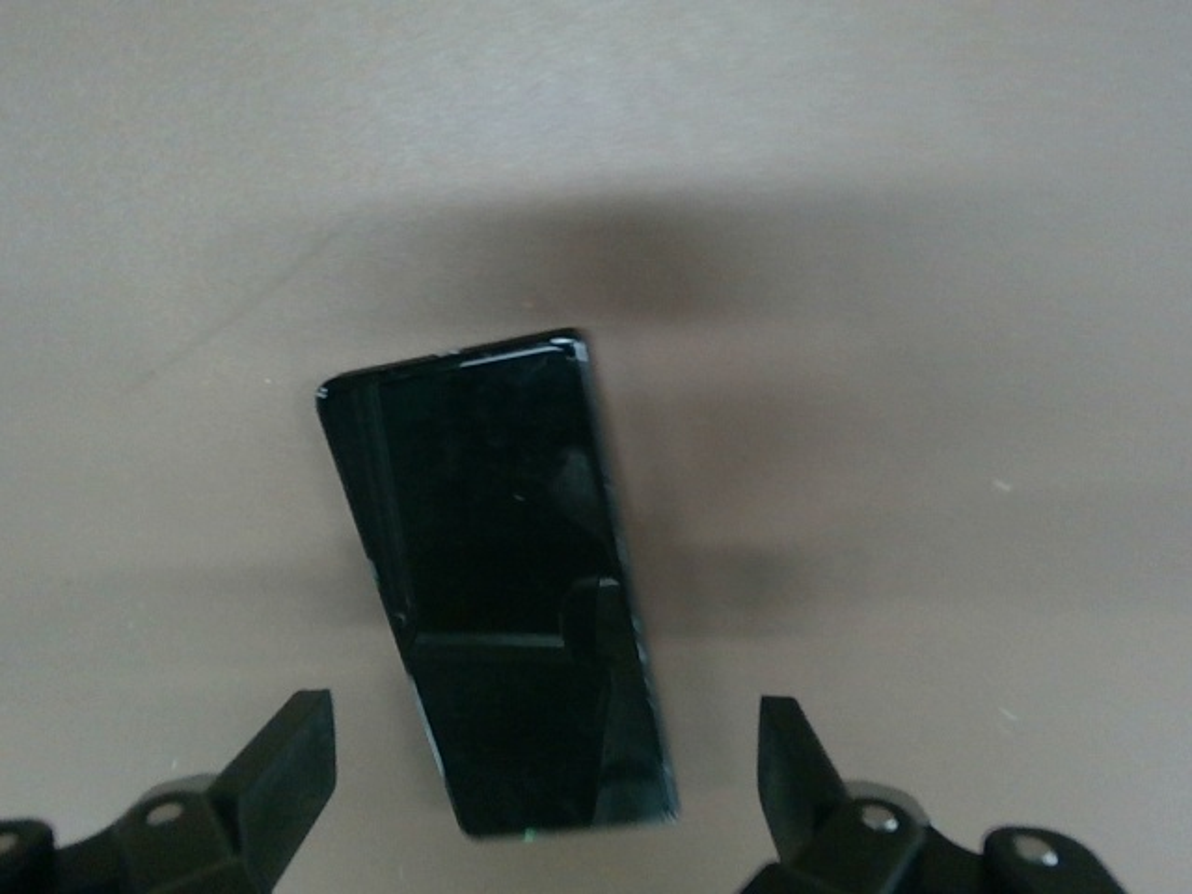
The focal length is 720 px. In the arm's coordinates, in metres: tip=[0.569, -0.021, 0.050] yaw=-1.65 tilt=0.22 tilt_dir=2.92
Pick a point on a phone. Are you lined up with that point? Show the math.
Phone: pixel (494, 580)
Going straight down, the gripper lands at: (565, 609)
Gap right in the image ~ -0.020 m
Gap up in the image ~ 0.008 m
Image right, in the arm's axes = (cos(yaw), sin(yaw)) = (cos(-1.65), sin(-1.65)) = (-0.079, -0.997)
Image up, in the arm's axes = (-sin(yaw), cos(yaw)) = (0.997, -0.079)
Move = gap right * image right + gap up * image up = -0.020 * (-0.079, -0.997) + 0.008 * (0.997, -0.079) = (0.010, 0.019) m
New position = tip + move = (0.569, -0.021) + (0.010, 0.019) = (0.579, -0.002) m
Distance to move = sqrt(0.010**2 + 0.019**2) = 0.021 m
Lined up (within 0.02 m)? 0.021 >= 0.02, so no
